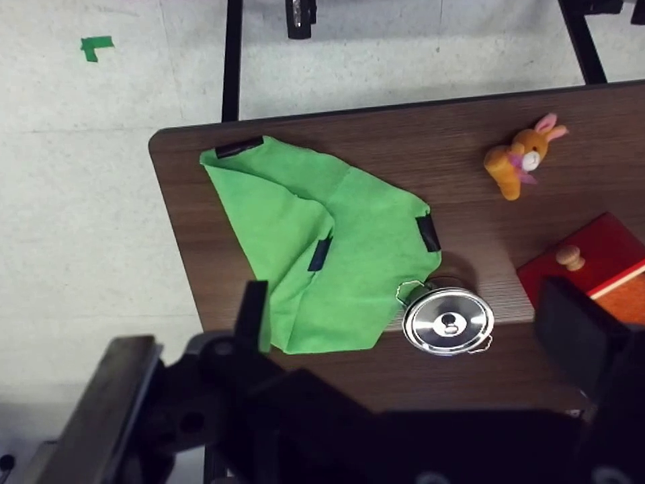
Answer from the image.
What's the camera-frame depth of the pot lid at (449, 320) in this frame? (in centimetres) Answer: Approximately 56.5 centimetres.
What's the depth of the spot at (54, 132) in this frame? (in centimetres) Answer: Approximately 125.4 centimetres.
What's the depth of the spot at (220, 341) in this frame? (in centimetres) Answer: Approximately 11.4 centimetres.
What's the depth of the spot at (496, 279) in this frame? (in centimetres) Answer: Approximately 55.8 centimetres.
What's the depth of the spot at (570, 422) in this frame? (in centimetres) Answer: Approximately 9.2 centimetres.
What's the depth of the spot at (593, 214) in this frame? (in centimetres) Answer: Approximately 51.0 centimetres.
